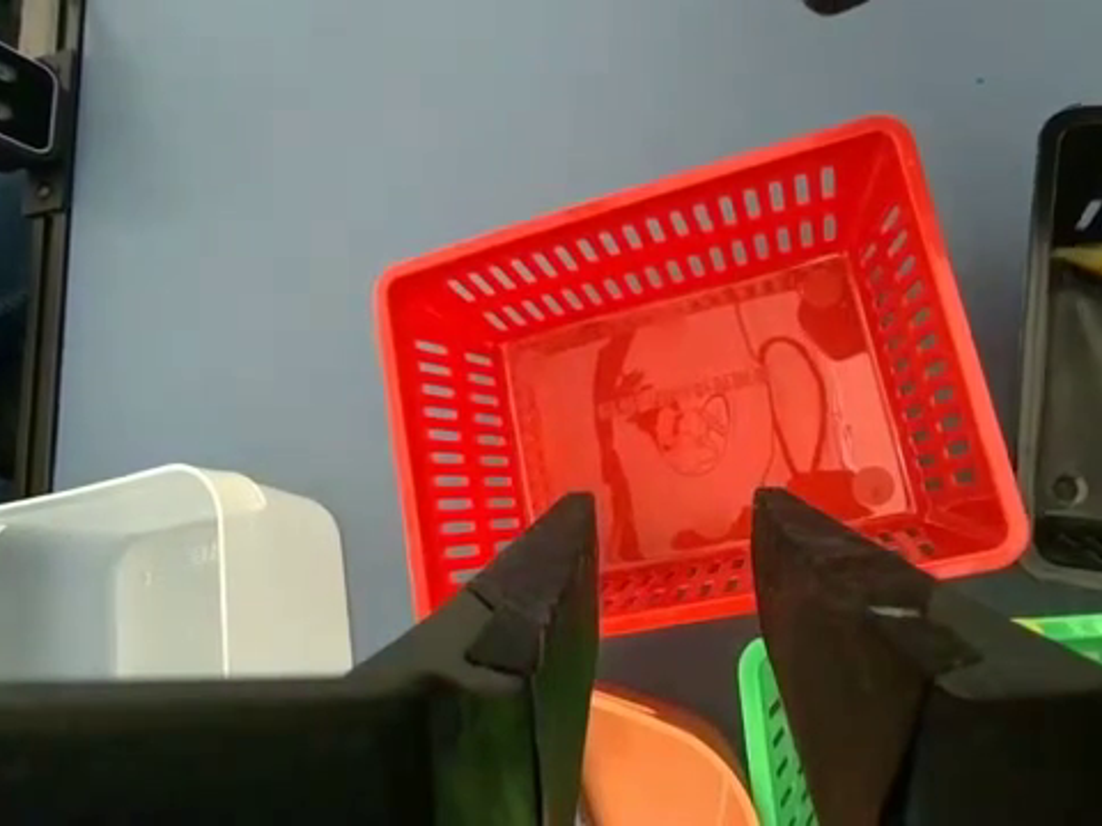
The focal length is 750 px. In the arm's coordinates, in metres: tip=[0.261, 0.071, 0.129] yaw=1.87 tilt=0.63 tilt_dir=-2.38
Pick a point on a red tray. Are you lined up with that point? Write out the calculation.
Red tray: pixel (671, 437)
Going straight down, the gripper lands at: (765, 549)
Error right in the picture ≈ -0.028 m
Error up in the picture ≈ 0.036 m
Picture right, in the arm's axes = (cos(yaw), sin(yaw)) = (cos(1.87), sin(1.87)) = (-0.295, 0.956)
Picture up, in the arm's axes = (-sin(yaw), cos(yaw)) = (-0.956, -0.295)
Move = error right × picture right + error up × picture up = -0.028 × (-0.295, 0.956) + 0.036 × (-0.956, -0.295) = (-0.026, -0.037) m
Goal = tip + move = (0.261, 0.071) + (-0.026, -0.037) = (0.235, 0.034) m
Distance to move = √((-0.026)² + (-0.037)²) = 0.045 m
Lined up (within 0.02 m)? 0.045 ≥ 0.02, so no
